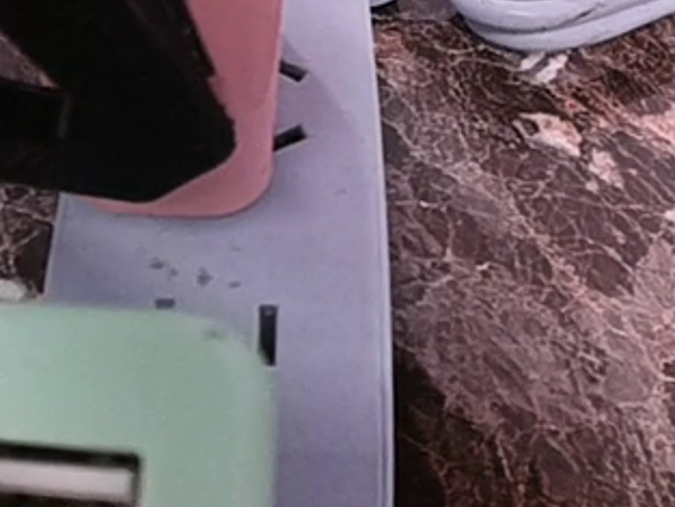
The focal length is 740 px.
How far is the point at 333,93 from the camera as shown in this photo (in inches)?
4.30

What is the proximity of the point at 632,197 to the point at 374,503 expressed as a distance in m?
0.110

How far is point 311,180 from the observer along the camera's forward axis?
0.102m

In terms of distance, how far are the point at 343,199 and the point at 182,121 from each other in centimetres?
3.8

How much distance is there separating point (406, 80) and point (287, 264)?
0.091 metres

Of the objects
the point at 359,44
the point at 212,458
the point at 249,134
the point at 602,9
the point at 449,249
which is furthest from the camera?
the point at 602,9

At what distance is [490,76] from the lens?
178 mm

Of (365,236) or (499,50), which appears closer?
(365,236)

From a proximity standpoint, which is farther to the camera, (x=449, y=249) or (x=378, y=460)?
(x=449, y=249)

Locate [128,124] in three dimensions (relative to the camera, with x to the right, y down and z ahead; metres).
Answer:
(-0.019, -0.012, 0.065)

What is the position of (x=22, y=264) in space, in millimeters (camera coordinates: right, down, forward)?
(-60, 2, 133)

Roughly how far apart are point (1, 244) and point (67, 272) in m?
0.054

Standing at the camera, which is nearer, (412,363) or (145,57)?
(145,57)

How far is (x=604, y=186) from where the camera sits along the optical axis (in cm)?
16.3

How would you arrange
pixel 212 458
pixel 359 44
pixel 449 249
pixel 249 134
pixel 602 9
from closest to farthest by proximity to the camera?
pixel 212 458 → pixel 249 134 → pixel 359 44 → pixel 449 249 → pixel 602 9

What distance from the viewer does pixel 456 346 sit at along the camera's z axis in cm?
13.6

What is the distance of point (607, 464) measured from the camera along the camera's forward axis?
126 mm

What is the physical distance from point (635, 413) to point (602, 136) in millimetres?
70

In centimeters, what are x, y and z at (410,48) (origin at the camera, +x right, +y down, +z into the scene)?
(1.9, -5.1, 18.0)

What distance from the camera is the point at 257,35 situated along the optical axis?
0.224ft

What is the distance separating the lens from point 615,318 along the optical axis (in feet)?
0.471

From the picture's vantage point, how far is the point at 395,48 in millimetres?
179

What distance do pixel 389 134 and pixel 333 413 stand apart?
0.089 metres
